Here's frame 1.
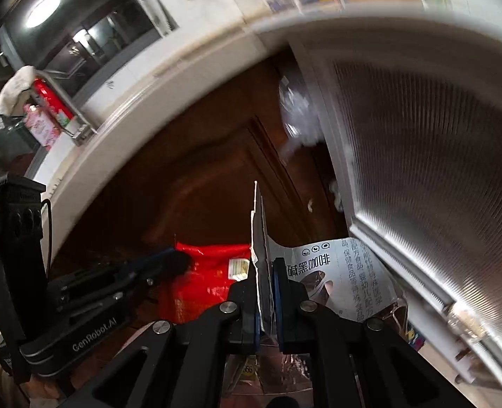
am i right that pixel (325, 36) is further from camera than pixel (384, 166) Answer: Nope.
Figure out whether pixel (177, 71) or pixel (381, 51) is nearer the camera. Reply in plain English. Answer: Should be pixel (381, 51).
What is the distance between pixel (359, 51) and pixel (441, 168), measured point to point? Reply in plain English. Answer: I'd say 0.119 m.
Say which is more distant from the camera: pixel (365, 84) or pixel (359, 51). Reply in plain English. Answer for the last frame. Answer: I think pixel (365, 84).
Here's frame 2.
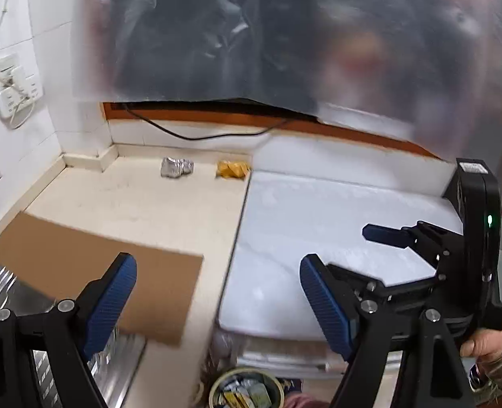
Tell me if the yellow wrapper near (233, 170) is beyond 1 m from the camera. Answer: Nope.
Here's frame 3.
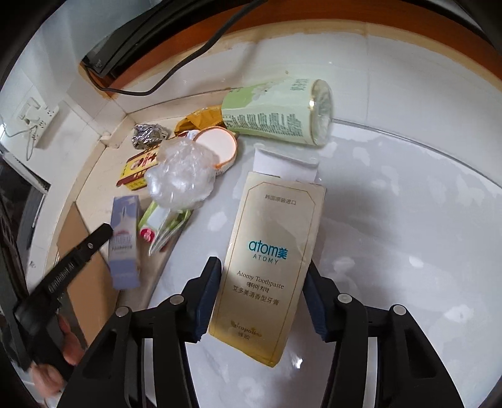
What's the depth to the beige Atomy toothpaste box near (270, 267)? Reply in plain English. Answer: Estimated at 0.100 m.
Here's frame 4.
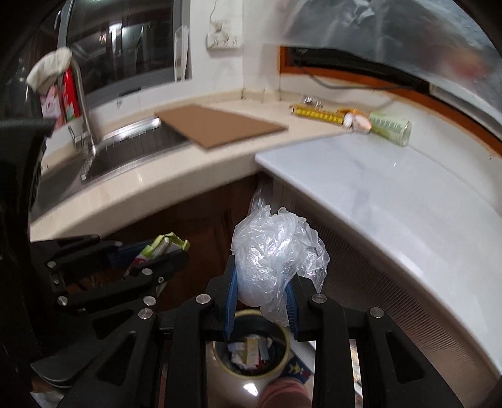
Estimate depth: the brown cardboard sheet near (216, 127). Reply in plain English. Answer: 0.357 m from the camera.
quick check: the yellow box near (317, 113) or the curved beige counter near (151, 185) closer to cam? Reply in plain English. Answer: The curved beige counter, it seems.
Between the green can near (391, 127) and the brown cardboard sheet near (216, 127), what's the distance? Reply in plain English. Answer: Best guess: 0.393 m.
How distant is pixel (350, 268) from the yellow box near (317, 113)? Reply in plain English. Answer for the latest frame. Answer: roughly 0.379 m
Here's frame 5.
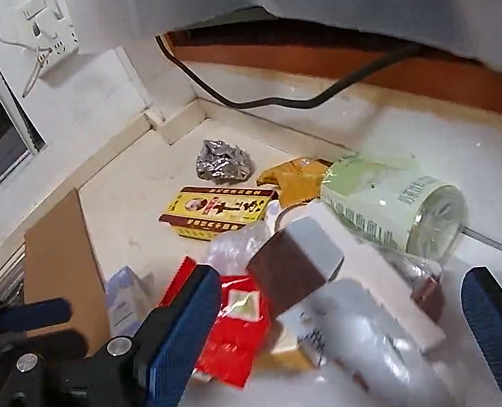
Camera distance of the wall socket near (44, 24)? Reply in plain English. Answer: Roughly 0.584 m from the viewpoint.
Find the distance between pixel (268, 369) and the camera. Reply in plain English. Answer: Estimated at 0.265 m.
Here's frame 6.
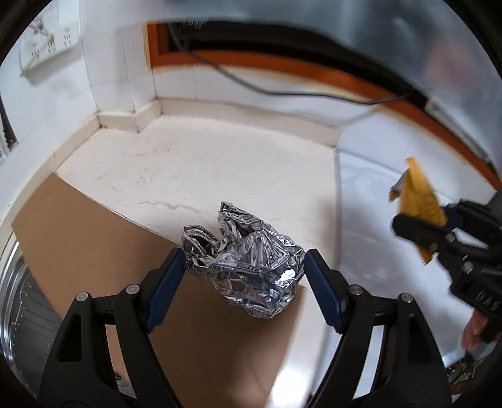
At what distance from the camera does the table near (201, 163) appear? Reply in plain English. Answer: The table near (201, 163) sits about 0.291 m away.
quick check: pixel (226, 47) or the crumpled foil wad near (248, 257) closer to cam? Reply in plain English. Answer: Closer: the crumpled foil wad near (248, 257)
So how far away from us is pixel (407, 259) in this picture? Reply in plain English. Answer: It's 0.195 m away.
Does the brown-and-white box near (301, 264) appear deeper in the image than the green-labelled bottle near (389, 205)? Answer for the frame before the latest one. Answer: Nope.
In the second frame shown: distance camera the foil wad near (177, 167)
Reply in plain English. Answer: Looks like 0.569 m.
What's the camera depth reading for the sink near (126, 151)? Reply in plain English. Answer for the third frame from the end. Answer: That's 0.352 m.
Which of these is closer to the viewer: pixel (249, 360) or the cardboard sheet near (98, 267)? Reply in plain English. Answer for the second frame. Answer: Pretty sure it's the cardboard sheet near (98, 267).
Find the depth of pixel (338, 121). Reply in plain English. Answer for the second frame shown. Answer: Roughly 0.495 m from the viewpoint.
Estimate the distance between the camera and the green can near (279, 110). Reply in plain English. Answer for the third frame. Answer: About 0.147 m from the camera.
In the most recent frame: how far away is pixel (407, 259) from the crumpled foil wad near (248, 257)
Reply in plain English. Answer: My estimate is 0.250 m.
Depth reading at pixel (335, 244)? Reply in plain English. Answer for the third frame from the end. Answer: Estimated at 0.227 m.
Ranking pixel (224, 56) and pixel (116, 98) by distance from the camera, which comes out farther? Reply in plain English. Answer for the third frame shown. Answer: Pixel (116, 98) sits farther back.
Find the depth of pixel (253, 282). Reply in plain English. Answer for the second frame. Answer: Estimated at 0.404 m.
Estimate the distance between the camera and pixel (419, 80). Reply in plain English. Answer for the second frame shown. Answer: Looks like 0.390 m.
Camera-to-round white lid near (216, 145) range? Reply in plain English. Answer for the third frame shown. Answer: Its depth is about 0.196 m.
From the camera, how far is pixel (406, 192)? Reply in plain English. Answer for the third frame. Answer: Roughly 0.134 m.
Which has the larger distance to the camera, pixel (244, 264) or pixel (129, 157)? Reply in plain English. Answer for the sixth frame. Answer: pixel (129, 157)
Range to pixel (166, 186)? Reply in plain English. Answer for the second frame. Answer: About 0.570 m.
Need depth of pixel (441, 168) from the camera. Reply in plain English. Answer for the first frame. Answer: Roughly 0.133 m from the viewpoint.
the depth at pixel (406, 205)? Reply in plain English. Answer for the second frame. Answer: Roughly 0.575 m.
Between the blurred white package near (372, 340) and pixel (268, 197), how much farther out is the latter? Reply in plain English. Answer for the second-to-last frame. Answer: 0.207 m farther.
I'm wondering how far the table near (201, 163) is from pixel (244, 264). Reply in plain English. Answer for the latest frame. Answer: I'd say 0.217 m.
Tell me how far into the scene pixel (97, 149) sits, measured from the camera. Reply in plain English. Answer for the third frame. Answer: The depth is 0.458 m.
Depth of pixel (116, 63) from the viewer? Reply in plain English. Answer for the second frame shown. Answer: Close to 0.401 m.
